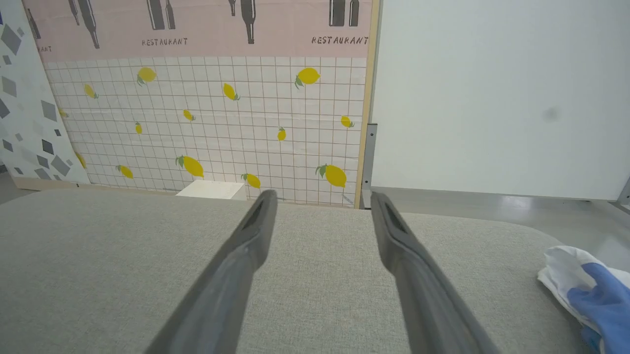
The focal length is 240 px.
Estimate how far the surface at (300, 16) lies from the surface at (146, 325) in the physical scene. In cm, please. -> 82.1
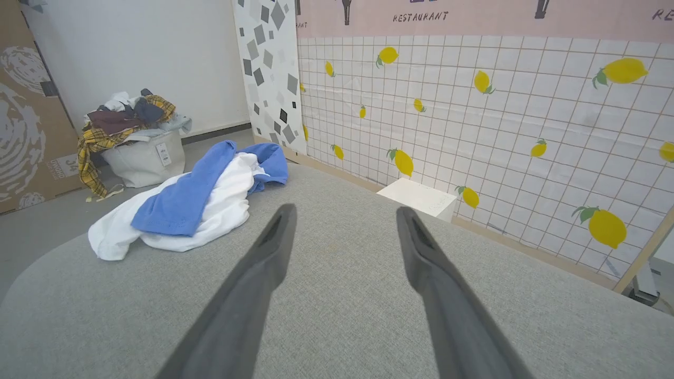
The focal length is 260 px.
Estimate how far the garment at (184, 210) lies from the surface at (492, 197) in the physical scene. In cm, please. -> 81.7
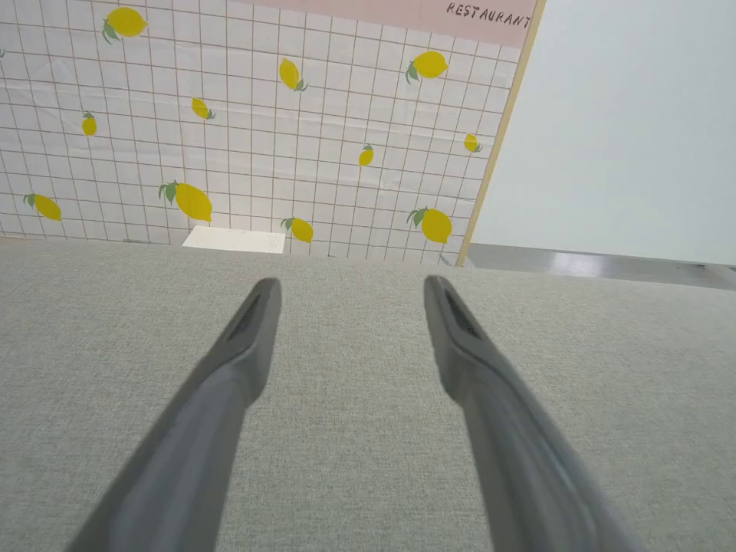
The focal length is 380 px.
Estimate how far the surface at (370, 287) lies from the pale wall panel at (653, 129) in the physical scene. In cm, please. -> 114.3
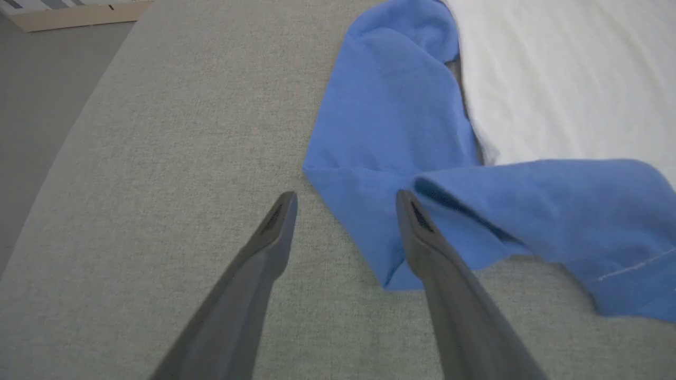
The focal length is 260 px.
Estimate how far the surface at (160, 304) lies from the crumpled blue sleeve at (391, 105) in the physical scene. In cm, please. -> 21.5
